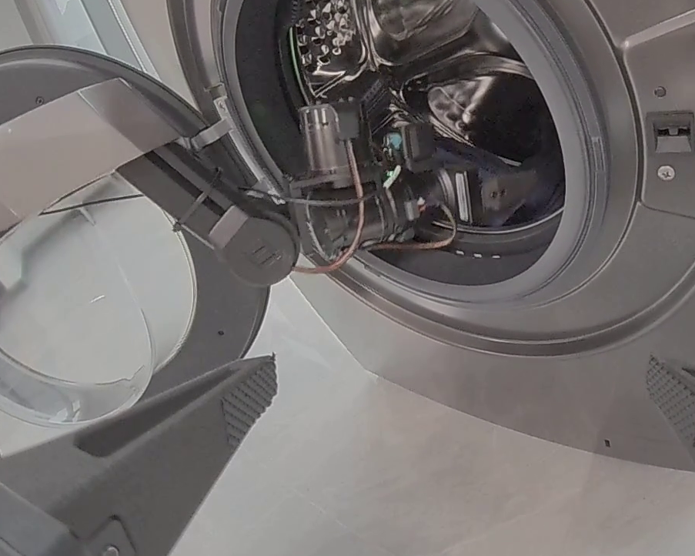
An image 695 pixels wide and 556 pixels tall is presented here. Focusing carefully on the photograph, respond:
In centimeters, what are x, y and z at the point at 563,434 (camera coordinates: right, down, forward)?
(25.3, 21.1, 45.7)

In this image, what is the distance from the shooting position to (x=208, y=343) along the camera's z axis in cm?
49.0

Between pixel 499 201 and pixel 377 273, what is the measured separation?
0.147 meters

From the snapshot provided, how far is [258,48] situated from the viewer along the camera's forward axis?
0.308 meters

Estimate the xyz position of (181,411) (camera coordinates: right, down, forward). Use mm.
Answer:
(-33, 27, 81)

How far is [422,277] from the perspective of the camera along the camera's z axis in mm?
371

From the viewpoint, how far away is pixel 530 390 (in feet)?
1.323

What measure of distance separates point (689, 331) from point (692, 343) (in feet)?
0.049

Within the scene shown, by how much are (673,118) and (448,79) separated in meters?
0.449

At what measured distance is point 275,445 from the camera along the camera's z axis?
0.739m

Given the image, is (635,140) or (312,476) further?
(312,476)

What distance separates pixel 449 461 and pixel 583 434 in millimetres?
201

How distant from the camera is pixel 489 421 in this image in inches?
22.49

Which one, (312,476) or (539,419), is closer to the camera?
(539,419)

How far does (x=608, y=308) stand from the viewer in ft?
0.791

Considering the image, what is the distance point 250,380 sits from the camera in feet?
0.328

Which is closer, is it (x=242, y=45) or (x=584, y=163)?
(x=584, y=163)

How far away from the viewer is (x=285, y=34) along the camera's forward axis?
0.321m

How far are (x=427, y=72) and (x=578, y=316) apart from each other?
42.2cm

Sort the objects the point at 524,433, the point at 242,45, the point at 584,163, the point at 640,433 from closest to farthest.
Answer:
the point at 584,163
the point at 242,45
the point at 640,433
the point at 524,433

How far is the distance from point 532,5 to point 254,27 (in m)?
0.237

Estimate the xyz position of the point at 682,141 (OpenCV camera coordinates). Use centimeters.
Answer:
(14.4, -5.2, 12.7)

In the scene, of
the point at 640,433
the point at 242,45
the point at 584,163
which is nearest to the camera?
the point at 584,163
